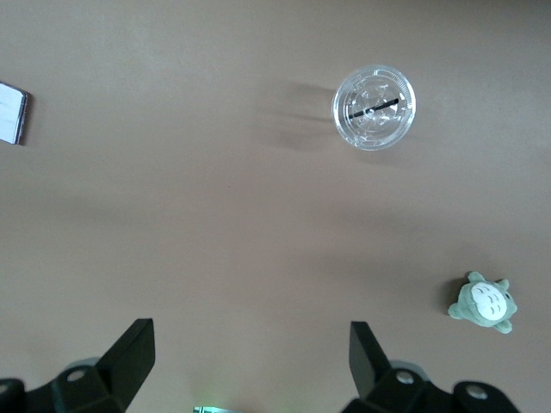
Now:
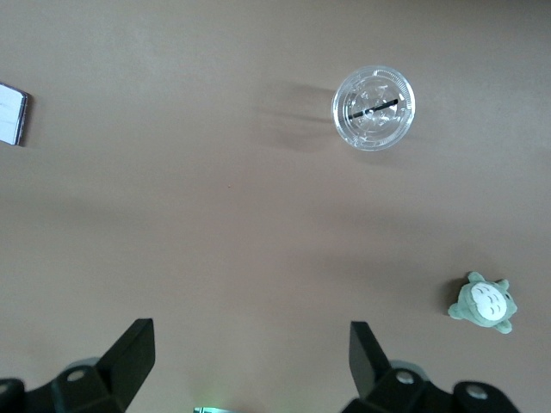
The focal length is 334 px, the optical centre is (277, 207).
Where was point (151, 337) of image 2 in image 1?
on the gripper
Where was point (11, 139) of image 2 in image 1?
[11, 138]
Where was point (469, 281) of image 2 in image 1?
[469, 281]
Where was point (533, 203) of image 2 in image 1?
[533, 203]
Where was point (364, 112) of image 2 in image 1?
[365, 111]
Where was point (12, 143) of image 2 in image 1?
[12, 142]
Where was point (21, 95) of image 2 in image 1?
[21, 94]
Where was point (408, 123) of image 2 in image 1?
[409, 122]
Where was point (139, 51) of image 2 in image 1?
[139, 50]
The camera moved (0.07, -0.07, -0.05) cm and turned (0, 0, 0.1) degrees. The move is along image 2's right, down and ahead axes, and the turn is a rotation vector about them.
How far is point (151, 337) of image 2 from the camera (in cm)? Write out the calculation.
Same point in image 1: it moves with the camera, so can't triangulate
Depth ≈ 14.9 cm
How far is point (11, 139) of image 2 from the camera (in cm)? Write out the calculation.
Same point in image 1: (11, 138)
Lens distortion: small
With the camera's turn undone = (11, 138) rotated by (0, 0, -0.1) degrees = (11, 138)
Disparity in y = 138 − 139 = -1 px, too small to triangulate
Depth ≈ 52.5 cm
